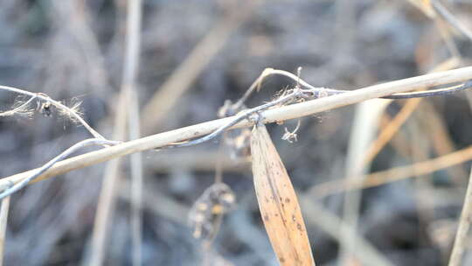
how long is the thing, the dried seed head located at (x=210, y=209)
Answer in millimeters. Roughly 22 mm
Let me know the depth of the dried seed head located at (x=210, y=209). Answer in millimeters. Roughly 276 mm
